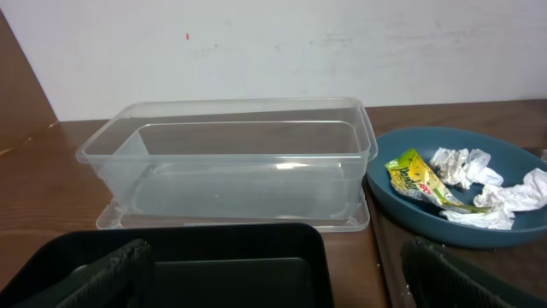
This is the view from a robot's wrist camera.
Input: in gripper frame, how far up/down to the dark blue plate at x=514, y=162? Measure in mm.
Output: 84 millimeters down
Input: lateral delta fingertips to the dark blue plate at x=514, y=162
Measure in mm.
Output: 292 millimeters to the right
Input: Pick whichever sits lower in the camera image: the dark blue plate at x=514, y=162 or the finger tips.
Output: the finger tips
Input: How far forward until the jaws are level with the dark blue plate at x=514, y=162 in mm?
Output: 229 millimeters
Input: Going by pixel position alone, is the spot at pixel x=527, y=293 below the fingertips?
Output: yes
